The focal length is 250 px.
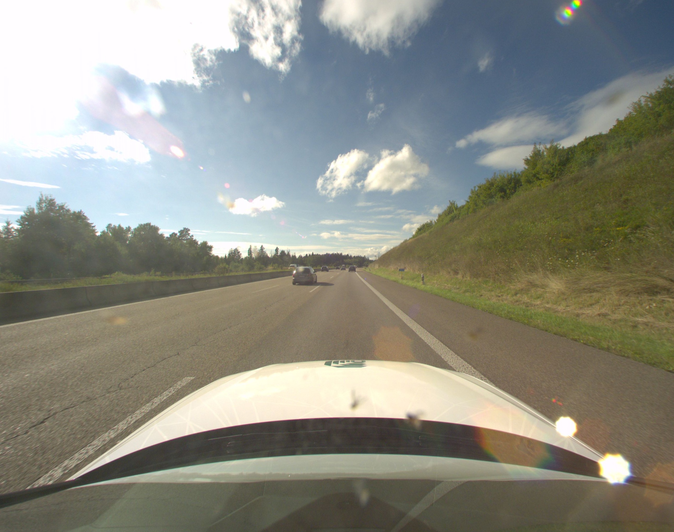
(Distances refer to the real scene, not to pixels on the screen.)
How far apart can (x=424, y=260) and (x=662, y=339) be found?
27555mm

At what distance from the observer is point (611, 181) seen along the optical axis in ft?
51.5

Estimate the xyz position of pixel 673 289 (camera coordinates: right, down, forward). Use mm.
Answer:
(8518, 636, 6475)

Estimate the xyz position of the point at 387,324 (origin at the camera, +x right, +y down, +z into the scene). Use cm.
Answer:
(117, 153, 650)

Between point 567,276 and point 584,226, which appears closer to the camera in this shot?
point 567,276

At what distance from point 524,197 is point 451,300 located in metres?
24.1

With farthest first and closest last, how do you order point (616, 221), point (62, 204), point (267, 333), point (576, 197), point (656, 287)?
1. point (62, 204)
2. point (576, 197)
3. point (616, 221)
4. point (656, 287)
5. point (267, 333)

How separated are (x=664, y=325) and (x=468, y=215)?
3706 centimetres

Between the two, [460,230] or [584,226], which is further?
[460,230]

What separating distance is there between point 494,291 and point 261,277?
25.5 m

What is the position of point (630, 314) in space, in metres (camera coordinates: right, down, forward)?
(7.80, 1.33, 6.80)

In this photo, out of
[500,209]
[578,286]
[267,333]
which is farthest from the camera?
[500,209]

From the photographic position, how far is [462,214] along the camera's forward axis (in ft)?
156

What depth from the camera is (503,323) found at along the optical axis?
21.3 ft

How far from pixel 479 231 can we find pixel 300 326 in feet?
81.5

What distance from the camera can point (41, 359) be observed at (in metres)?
4.36

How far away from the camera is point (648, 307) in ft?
22.0

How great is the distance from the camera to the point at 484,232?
2492 cm

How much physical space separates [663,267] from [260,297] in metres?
14.2

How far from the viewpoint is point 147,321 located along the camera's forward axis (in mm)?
7307

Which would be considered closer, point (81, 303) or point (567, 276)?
point (567, 276)

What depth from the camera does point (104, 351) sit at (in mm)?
4679

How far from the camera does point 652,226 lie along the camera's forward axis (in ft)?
27.3
